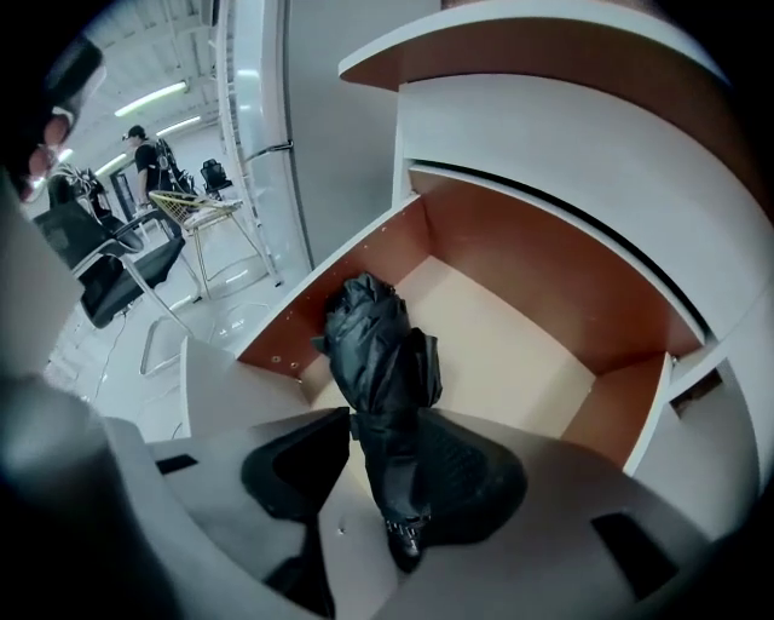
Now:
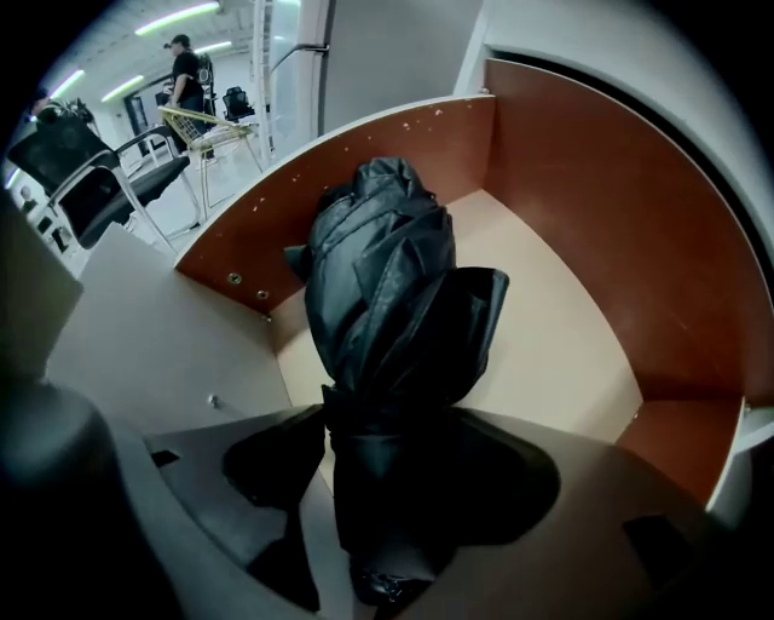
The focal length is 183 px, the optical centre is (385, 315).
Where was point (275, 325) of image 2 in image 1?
[305, 384]
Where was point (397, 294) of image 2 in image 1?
[377, 362]
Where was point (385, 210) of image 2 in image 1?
[364, 314]
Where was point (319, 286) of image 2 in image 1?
[338, 360]
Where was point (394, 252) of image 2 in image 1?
[372, 340]
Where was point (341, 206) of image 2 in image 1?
[341, 314]
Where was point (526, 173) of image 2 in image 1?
[454, 242]
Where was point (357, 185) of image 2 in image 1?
[346, 295]
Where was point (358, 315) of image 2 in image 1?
[361, 373]
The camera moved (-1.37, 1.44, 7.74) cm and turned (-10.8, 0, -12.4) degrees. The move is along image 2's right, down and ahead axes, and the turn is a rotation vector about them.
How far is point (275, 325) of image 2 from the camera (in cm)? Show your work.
In image 1: (305, 384)
Lens distortion: too large to triangulate
Depth by eye ≈ 15.8 cm
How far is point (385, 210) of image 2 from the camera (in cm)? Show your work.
In image 1: (364, 314)
Lens distortion: too large to triangulate
Depth by eye ≈ 7.8 cm
